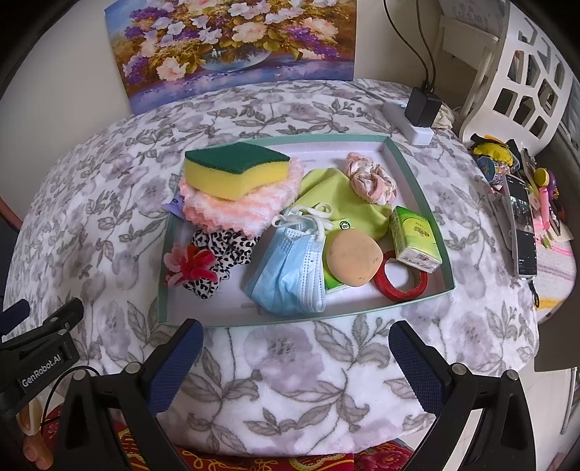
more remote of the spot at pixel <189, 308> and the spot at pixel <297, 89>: The spot at pixel <297, 89>
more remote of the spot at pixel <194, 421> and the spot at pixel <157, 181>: The spot at pixel <157, 181>
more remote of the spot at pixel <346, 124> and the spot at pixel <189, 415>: The spot at pixel <346, 124>
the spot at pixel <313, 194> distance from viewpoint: 23.3 centimetres
